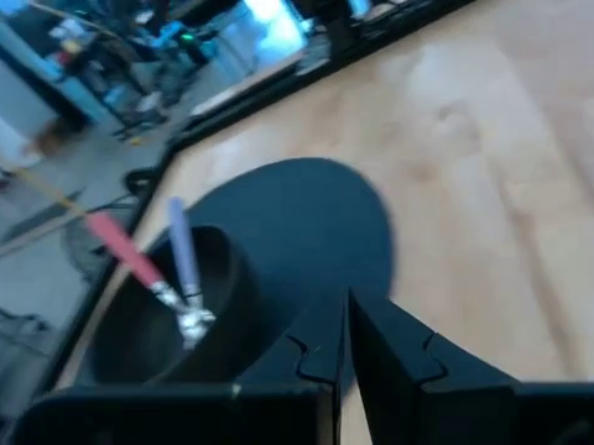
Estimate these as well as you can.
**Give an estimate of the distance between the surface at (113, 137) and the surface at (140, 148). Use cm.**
109.2

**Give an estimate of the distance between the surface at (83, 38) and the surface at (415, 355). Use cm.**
464.1

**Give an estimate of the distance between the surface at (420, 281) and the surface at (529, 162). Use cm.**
12.3

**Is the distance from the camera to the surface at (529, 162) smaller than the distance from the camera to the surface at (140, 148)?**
Yes.

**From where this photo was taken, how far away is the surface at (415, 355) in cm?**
6.6

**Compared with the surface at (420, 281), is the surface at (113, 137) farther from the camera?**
Yes.

